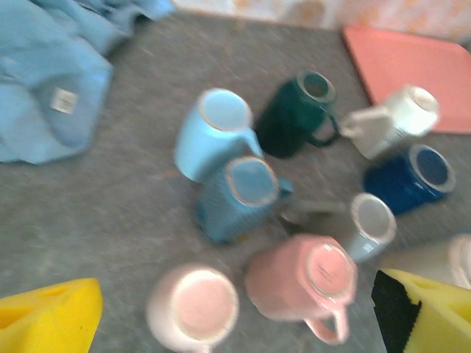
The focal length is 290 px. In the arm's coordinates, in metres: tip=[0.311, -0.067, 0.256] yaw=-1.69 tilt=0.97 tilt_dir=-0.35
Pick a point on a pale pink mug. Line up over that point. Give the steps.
Pale pink mug: at (192, 307)
Where the gripper would land: (176, 308)
Error right in the image ≈ 0.012 m
Error up in the image ≈ 0.000 m
Image right, in the arm's axes = (cos(yaw), sin(yaw)) = (cos(-1.69), sin(-1.69)) = (-0.119, -0.993)
Image up, in the arm's axes = (-sin(yaw), cos(yaw)) = (0.993, -0.119)
Move = error right · image right + error up · image up = 0.012 · (-0.119, -0.993) + 0.000 · (0.993, -0.119) = (-0.001, -0.012) m
New position = tip + move = (0.311, -0.067) + (-0.001, -0.012) = (0.310, -0.079) m
Length of the move = √((-0.001)² + (-0.012)²) = 0.012 m
Lined up to begin with (within 0.02 m)? 0.012 < 0.02, so yes
